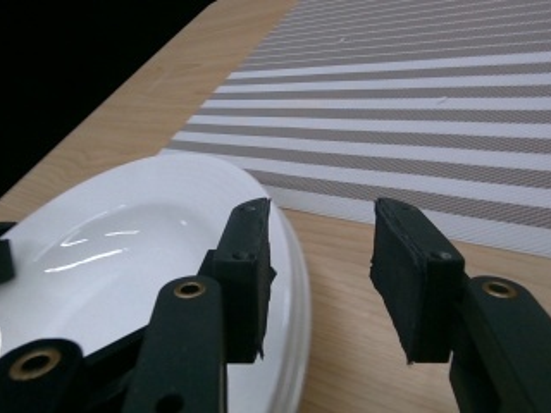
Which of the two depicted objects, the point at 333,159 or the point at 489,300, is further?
the point at 333,159

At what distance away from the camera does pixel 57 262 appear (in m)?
0.222

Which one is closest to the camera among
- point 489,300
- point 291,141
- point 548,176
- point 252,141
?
point 489,300

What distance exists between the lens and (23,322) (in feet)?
0.680

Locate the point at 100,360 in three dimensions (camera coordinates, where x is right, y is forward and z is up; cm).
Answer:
(-2.8, 6.1, -2.5)

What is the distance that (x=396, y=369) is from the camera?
14.4 centimetres

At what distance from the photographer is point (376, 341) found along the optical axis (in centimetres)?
15.5

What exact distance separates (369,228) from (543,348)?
0.459ft

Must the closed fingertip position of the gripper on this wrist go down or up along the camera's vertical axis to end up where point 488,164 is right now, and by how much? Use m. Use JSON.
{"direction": "up", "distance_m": 0.028}

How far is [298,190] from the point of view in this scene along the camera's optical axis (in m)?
0.233

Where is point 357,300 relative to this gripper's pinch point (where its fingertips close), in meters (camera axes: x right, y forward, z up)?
(0.024, 0.059, -0.037)

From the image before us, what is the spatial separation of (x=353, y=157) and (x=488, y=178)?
7.8 cm

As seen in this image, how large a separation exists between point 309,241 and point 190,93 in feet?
0.859

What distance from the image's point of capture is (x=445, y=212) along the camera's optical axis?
18.0cm

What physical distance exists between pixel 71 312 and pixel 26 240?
0.173 ft

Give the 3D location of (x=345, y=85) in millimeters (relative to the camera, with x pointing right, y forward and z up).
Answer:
(54, 288, 94)

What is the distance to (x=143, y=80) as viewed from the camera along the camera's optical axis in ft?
1.588

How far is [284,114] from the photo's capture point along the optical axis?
297 millimetres

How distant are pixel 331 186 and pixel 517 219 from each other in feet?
0.322

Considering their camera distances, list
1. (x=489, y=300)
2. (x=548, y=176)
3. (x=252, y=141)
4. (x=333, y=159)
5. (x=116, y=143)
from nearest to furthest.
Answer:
1. (x=489, y=300)
2. (x=548, y=176)
3. (x=333, y=159)
4. (x=252, y=141)
5. (x=116, y=143)

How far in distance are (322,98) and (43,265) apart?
217 mm

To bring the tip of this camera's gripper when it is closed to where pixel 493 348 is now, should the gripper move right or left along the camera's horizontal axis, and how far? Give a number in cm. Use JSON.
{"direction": "right", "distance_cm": 2.0}

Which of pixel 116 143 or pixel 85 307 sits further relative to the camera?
pixel 116 143

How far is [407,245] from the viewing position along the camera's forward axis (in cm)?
7.7

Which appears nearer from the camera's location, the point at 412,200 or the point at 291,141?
the point at 412,200

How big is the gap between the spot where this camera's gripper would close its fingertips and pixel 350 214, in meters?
0.096

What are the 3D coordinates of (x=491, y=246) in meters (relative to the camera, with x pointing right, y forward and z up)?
(0.095, 0.159, -0.018)
